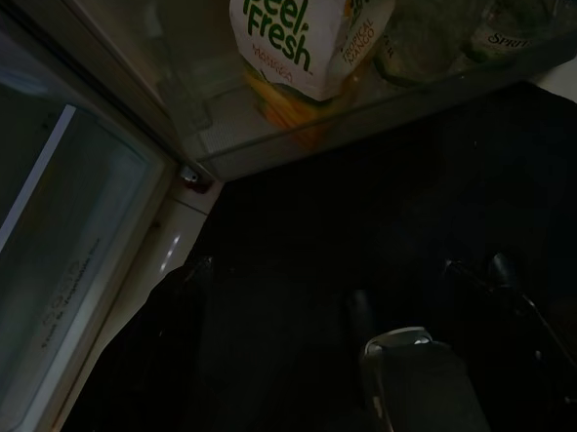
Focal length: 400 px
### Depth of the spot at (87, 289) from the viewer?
about 52.7 cm

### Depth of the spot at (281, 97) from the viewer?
about 30.2 cm

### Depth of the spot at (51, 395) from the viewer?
about 53.8 cm

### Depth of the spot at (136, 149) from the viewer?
about 49.4 cm

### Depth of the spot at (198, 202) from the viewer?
about 61.6 cm

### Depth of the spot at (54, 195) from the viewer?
about 40.2 cm

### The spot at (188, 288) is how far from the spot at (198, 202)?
about 53.9 cm

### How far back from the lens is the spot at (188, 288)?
about 9.1 cm

